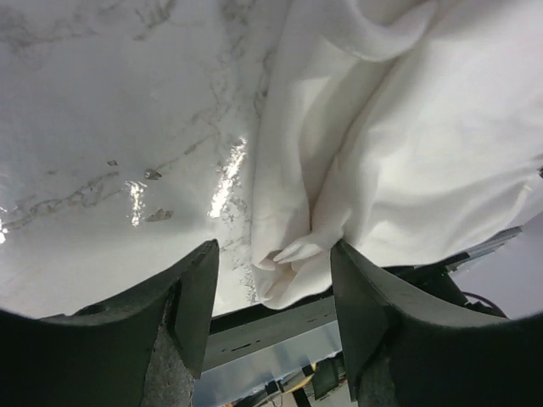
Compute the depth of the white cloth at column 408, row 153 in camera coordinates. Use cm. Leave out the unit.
14.9
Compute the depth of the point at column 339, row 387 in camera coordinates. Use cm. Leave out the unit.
399.2
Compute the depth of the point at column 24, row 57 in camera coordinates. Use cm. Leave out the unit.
7.2
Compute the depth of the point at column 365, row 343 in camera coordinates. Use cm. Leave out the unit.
9.0
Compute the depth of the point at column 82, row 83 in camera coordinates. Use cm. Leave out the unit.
8.1
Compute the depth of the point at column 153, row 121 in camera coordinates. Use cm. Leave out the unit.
9.9
